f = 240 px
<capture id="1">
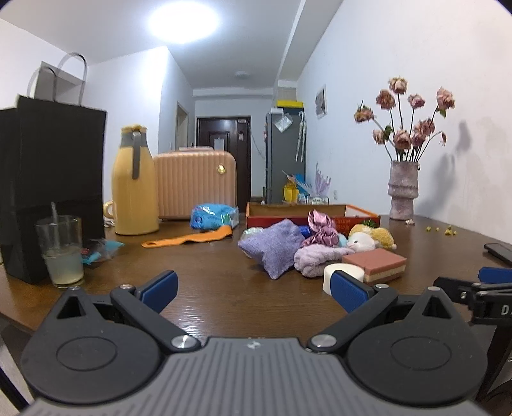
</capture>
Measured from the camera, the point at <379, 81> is 1239 mm away.
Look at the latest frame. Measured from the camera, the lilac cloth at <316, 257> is 370 mm away.
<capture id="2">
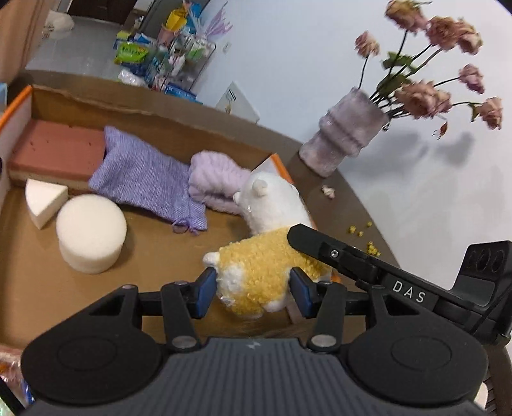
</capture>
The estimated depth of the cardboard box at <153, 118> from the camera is 227 mm.
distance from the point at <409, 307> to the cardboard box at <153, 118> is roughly 269 mm
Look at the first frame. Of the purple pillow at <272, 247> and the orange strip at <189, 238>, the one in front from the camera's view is the purple pillow.
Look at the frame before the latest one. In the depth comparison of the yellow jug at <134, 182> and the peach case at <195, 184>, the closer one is the yellow jug.
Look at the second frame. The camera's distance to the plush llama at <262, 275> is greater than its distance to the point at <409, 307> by 68 mm.
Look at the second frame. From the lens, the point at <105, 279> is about 162 mm away.
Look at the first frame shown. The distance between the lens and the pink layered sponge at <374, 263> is 341 mm.
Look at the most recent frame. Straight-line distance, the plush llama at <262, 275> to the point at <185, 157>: 193 mm.
